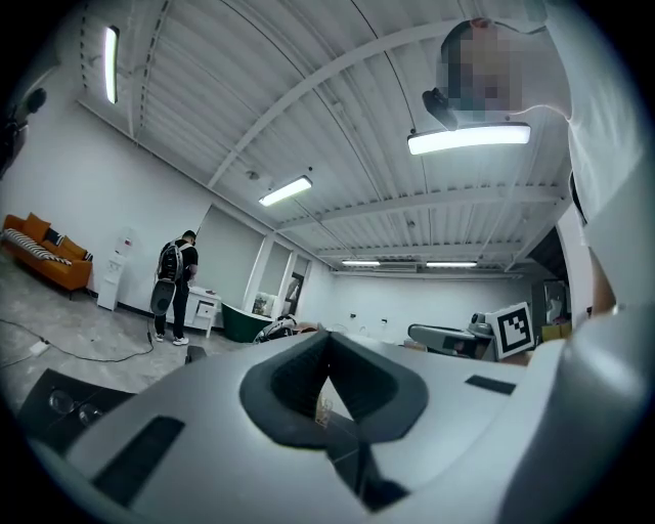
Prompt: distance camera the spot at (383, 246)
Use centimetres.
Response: 376 cm

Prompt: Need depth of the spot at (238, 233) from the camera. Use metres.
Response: 3.32 m

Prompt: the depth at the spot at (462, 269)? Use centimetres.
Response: 345 cm

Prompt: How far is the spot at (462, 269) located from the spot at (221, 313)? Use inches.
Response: 238 in

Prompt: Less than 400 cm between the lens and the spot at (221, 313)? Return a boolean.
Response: True

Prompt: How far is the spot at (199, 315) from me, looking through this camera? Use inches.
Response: 83 in

